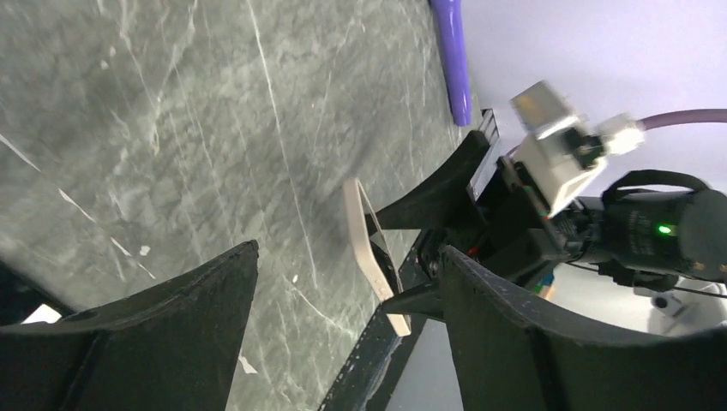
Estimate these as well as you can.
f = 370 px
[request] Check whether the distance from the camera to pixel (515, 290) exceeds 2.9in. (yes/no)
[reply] yes
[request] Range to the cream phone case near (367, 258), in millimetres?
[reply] roughly 232mm
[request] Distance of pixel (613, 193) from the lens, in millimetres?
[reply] roughly 294mm
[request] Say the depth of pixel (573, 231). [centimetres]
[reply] roughly 27.4cm
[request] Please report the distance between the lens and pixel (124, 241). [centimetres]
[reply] roughly 24.2cm
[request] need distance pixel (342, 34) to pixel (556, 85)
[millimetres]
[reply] roughly 445mm
